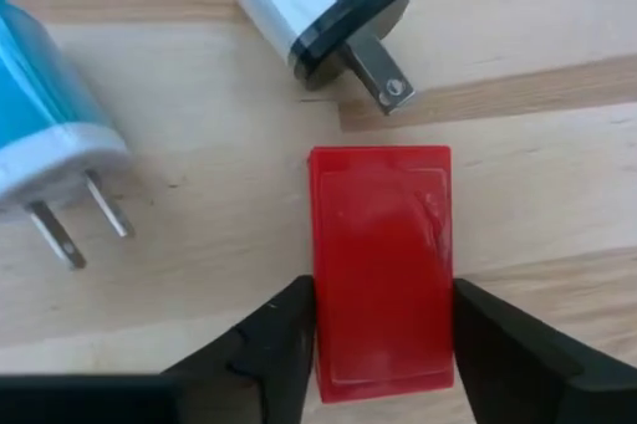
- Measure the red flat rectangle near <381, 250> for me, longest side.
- ~60 mm.
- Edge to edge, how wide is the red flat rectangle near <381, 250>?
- ~33 mm.
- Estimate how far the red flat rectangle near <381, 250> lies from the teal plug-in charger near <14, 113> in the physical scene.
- ~75 mm.
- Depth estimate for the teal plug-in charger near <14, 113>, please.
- ~69 mm.
